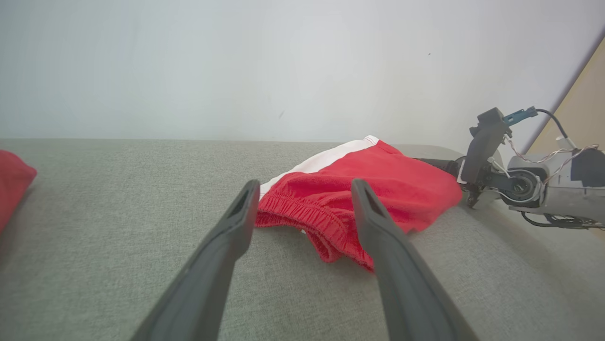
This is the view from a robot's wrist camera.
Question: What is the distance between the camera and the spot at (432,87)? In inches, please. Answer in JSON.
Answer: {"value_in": 26}

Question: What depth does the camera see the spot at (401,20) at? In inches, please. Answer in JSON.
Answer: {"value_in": 21}

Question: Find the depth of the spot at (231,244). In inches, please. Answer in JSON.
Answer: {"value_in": 3}

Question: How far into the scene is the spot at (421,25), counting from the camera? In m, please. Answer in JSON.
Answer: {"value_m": 0.56}

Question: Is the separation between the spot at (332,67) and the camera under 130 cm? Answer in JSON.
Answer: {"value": true}

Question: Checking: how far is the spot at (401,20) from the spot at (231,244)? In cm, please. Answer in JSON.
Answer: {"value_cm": 66}

